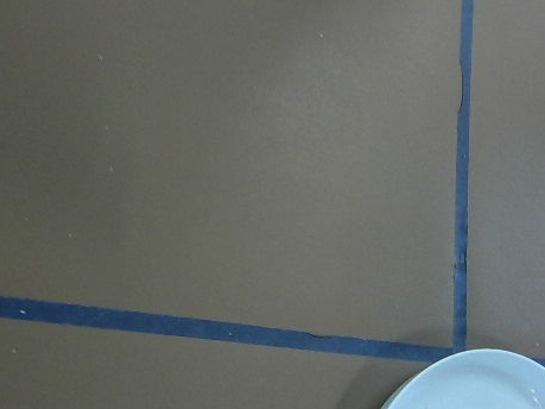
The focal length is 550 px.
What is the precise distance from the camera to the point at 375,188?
341mm

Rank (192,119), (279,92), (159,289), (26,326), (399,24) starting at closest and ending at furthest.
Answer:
(26,326) → (159,289) → (192,119) → (279,92) → (399,24)

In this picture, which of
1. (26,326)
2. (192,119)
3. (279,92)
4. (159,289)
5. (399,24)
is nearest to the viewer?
(26,326)

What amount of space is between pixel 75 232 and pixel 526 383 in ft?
0.930

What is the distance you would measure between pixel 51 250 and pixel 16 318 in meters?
0.035

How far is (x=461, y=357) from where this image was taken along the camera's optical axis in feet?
1.059

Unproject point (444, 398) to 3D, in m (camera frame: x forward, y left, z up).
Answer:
(0.327, -0.101, -0.114)

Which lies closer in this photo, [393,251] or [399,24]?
[393,251]

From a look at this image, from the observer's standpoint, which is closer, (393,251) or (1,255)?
(1,255)

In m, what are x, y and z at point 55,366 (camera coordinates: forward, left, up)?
(0.259, 0.103, -0.077)

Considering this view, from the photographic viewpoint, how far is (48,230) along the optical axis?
0.878 feet

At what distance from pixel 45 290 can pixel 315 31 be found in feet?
0.708

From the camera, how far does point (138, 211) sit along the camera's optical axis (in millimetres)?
285

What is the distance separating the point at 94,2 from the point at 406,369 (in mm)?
272

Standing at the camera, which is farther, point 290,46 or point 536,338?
point 536,338

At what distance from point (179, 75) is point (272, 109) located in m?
0.057

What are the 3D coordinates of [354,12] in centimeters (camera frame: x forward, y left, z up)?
(35.6, -5.2, 12.3)

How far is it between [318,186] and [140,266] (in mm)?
113

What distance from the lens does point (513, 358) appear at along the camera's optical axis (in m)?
0.338

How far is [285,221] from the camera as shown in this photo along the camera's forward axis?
0.315 metres

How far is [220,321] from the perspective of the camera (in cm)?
29.1

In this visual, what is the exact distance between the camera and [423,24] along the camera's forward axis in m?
0.375

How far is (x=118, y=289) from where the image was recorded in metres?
0.275
